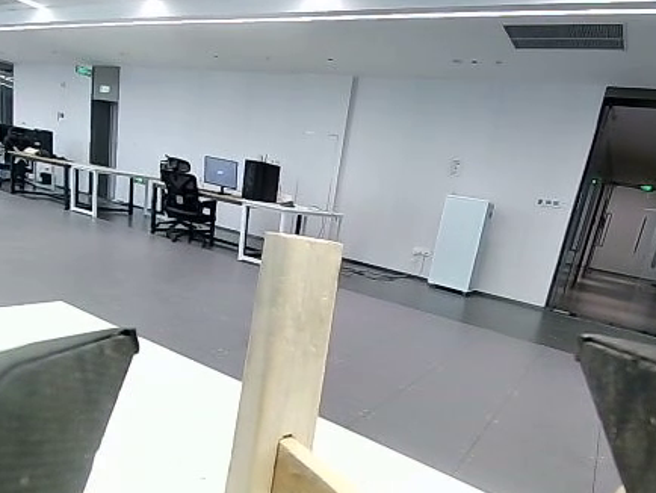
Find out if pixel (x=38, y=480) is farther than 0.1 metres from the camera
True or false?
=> False
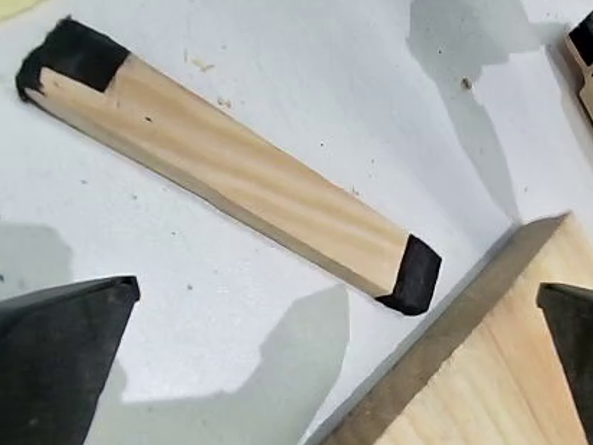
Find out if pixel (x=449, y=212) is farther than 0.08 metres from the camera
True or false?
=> True
